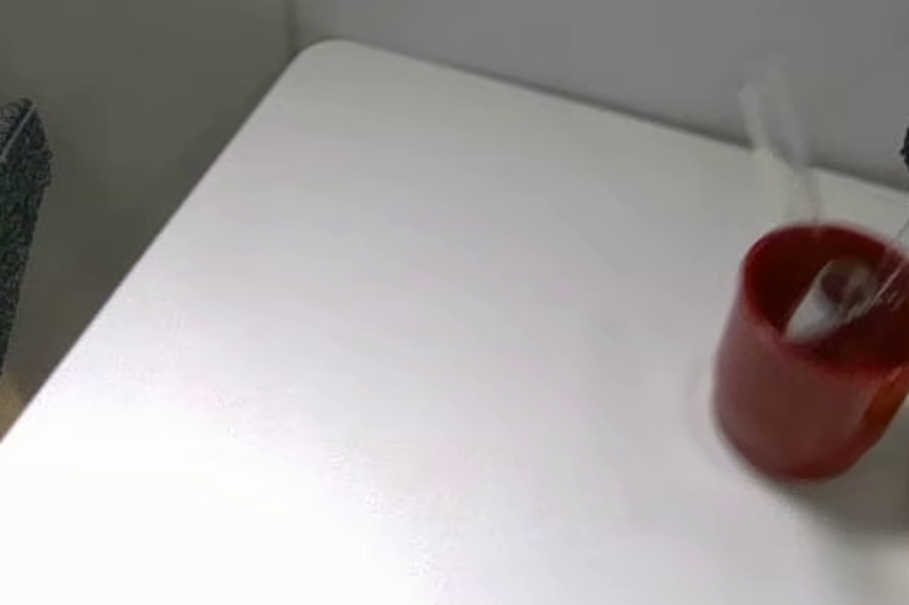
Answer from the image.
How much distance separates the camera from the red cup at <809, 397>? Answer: 44.2 centimetres.
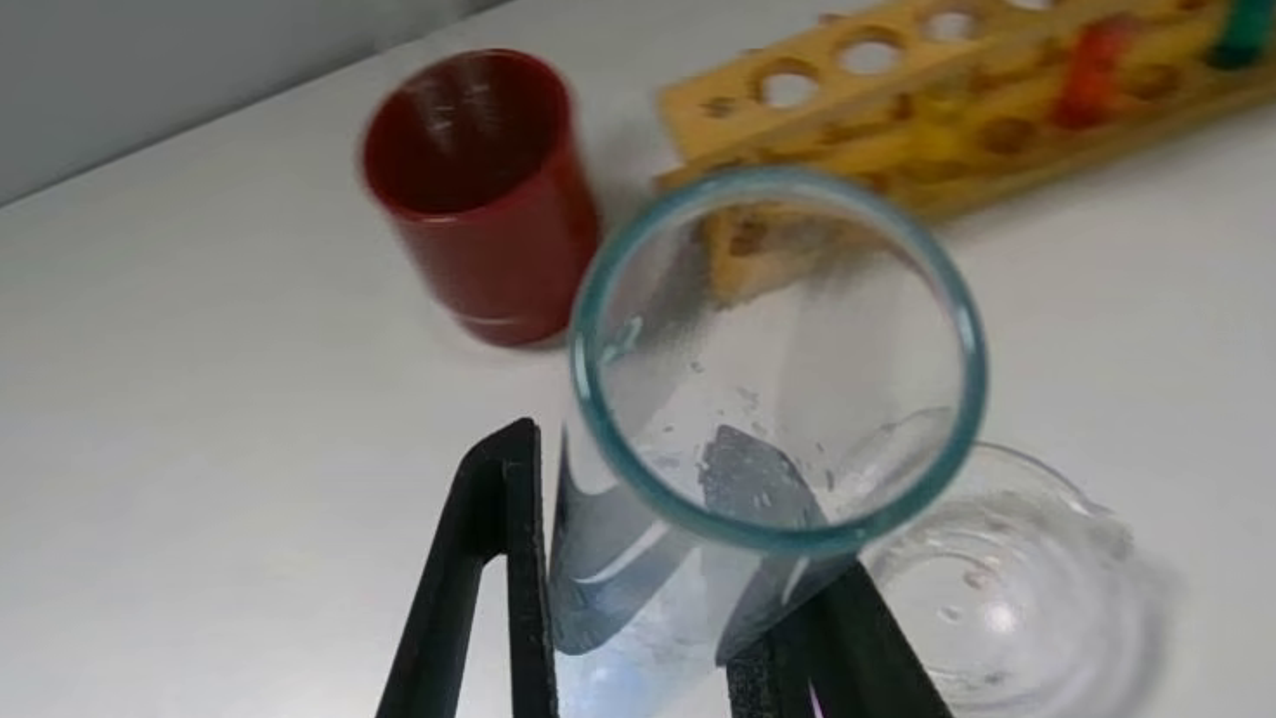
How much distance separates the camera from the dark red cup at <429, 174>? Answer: 44.5 centimetres.
